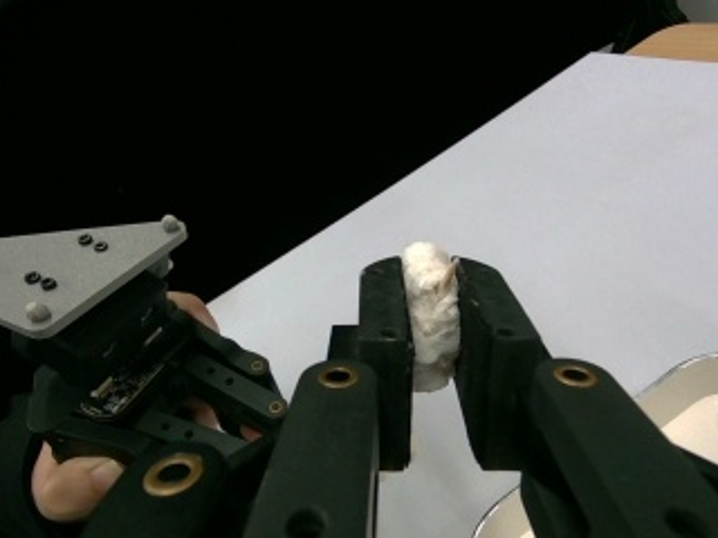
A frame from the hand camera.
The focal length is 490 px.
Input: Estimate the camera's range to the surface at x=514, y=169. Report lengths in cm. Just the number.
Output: 40.0
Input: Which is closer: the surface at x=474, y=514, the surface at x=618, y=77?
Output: surface at x=474, y=514
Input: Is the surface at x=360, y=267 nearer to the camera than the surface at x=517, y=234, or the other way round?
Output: surface at x=517, y=234
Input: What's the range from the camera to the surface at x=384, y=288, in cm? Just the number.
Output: 9.4
